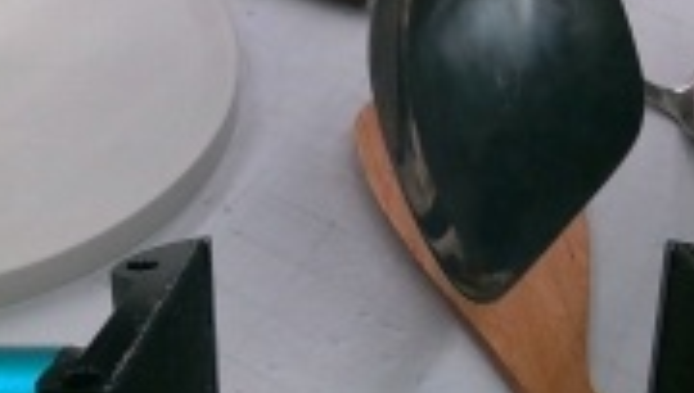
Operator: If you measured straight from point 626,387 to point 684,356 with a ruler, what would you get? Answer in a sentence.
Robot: They're about 148 millimetres apart.
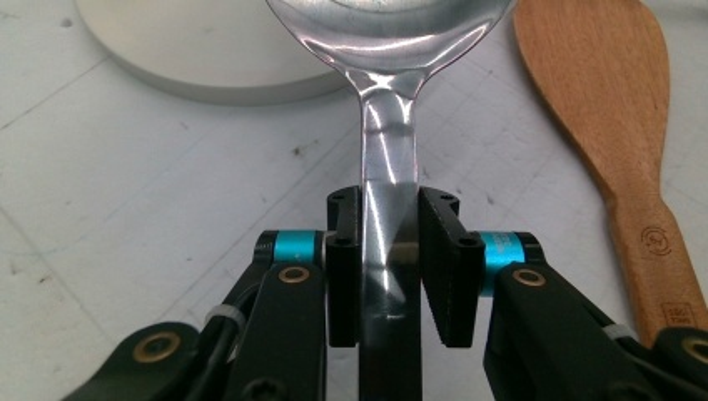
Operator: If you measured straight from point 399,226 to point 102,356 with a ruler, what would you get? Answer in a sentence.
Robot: They're about 124 millimetres apart.
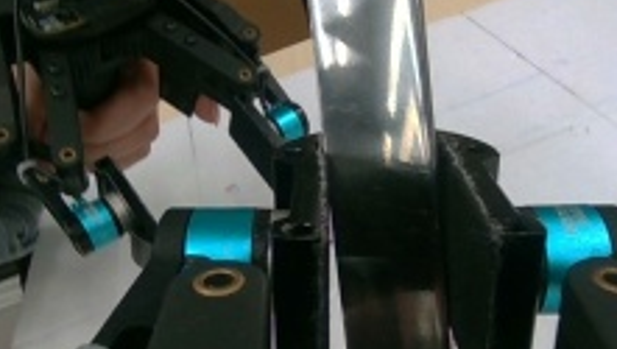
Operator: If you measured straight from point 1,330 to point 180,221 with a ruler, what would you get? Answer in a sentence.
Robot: They're about 1569 millimetres apart.
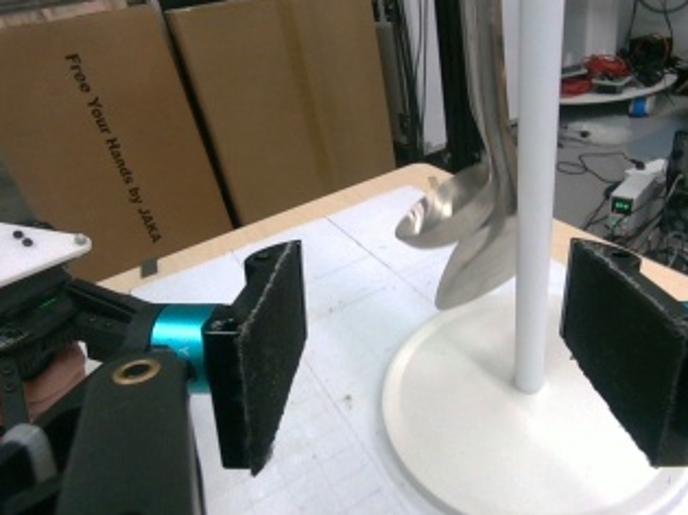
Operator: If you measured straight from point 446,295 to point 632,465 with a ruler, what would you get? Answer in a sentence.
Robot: They're about 145 millimetres apart.
